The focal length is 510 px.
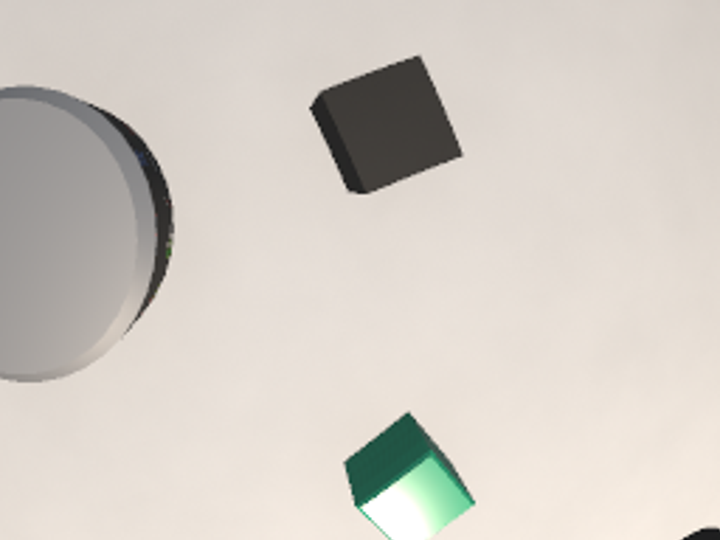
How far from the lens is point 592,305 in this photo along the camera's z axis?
18.3 cm

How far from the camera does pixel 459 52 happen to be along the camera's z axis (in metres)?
0.159

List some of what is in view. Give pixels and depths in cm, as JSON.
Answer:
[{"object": "block", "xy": [406, 485], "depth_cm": 14.8}, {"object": "can", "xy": [32, 232], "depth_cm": 11.0}]

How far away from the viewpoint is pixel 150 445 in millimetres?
161

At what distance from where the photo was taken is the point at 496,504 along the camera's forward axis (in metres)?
0.192

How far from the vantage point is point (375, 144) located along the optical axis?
0.425 feet

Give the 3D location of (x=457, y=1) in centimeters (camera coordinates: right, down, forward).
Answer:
(3.7, -9.0, 15.6)

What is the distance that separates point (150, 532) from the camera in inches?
6.58

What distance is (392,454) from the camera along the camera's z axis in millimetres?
159

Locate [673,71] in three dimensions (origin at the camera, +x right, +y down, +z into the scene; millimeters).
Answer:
(132, -84, 175)

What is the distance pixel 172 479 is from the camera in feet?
0.541
